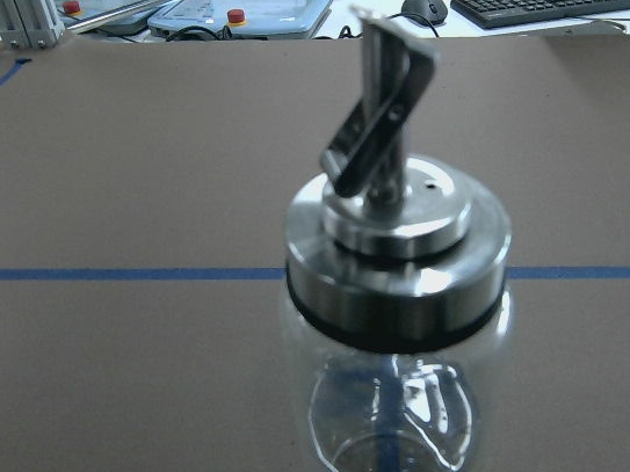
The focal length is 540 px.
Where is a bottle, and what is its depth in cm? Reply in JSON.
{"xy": [393, 321], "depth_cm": 10.8}
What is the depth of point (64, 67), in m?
0.604
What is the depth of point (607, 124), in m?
0.478
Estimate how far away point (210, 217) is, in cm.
38.9
